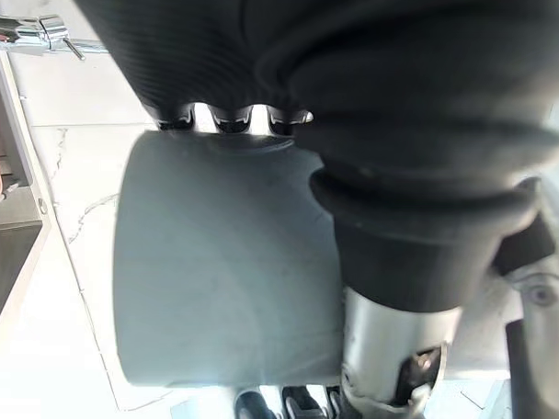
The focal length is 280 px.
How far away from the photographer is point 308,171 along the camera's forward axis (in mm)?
86

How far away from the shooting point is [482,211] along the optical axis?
51 millimetres

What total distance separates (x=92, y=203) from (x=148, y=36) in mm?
769

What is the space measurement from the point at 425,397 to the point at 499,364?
0.032 metres

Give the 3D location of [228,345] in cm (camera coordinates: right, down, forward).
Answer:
(-1.5, 4.0, 8.0)

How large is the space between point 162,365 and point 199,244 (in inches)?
1.43

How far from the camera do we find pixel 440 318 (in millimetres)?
63

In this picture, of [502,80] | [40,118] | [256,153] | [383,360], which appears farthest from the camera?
[40,118]

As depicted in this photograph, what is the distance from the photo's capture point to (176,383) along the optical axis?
83mm

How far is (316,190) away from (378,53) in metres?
0.030

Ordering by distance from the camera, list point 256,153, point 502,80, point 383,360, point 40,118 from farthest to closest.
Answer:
point 40,118 > point 256,153 > point 383,360 > point 502,80

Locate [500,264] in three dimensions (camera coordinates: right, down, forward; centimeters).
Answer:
(6.2, 1.5, 7.7)

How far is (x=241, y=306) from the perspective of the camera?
80mm

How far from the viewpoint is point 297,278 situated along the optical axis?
79 mm

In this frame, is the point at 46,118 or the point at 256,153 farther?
the point at 46,118

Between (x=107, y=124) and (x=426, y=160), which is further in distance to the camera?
(x=107, y=124)

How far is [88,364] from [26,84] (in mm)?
682

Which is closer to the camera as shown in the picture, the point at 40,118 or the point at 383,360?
the point at 383,360

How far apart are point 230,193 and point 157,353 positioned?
5.1cm

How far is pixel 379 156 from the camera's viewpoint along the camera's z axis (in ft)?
0.169

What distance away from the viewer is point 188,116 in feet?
0.349

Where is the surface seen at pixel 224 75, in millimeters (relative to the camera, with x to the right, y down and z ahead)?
(-15, -36, 76)

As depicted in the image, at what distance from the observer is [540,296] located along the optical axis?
0.071 metres
